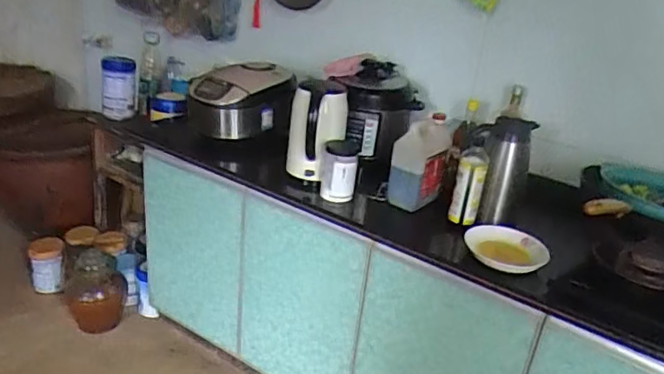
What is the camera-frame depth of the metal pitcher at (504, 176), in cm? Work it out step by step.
Edge pixels: (515, 117), (492, 224)
Real size parallel to the image plane: about 26.3 cm
Size in pixels = sqrt((515 - 492)^2 + (224 - 117)^2) = 109 px
Focal length: about 540 px
Depth = focal length * real size / size in pixels = 540 * 26.3 / 109 = 130.3 cm
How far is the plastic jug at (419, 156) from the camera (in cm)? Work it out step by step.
Edge pixels: (434, 112), (410, 212)
Real size parallel to the image plane: about 25.8 cm
Size in pixels = sqrt((434 - 410)^2 + (212 - 112)^2) = 103 px
Depth = focal length * real size / size in pixels = 540 * 25.8 / 103 = 135.3 cm
